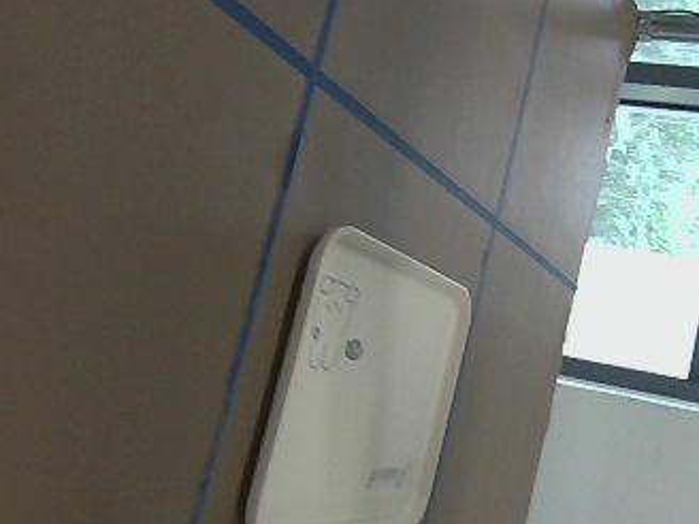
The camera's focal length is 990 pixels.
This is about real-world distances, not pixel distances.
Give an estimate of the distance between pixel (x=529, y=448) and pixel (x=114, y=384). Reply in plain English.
Straight-line distance, pixel (x=529, y=448) to pixel (x=114, y=384): 69.2 cm.

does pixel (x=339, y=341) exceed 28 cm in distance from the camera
Yes.

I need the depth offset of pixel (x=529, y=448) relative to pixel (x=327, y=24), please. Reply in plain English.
Relative to pixel (x=327, y=24), pixel (x=529, y=448) is further back by 48.3 cm.

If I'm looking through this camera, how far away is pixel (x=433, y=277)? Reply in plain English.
As far as I can tell, pixel (x=433, y=277) is 78.7 cm from the camera.

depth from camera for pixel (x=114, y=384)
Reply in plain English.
The distance from the camera to pixel (x=114, y=384) is 48.6 cm.

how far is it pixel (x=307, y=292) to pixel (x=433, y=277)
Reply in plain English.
The actual distance between pixel (x=307, y=292) and pixel (x=433, y=277) is close to 18.8 cm.

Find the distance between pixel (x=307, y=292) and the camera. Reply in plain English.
Pixel (x=307, y=292) is at a depth of 62.3 cm.

